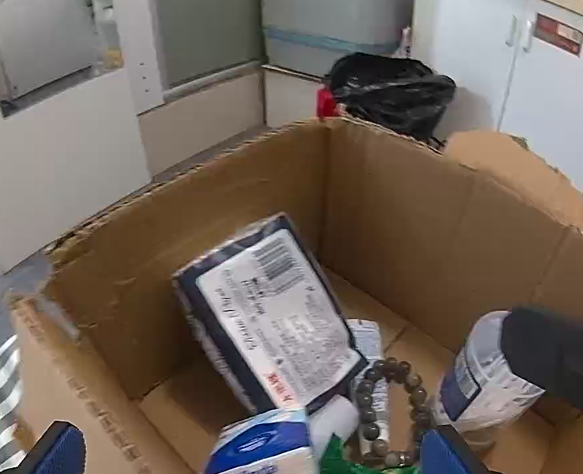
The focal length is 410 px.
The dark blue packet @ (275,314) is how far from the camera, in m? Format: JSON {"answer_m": 0.237}
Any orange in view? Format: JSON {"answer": false}
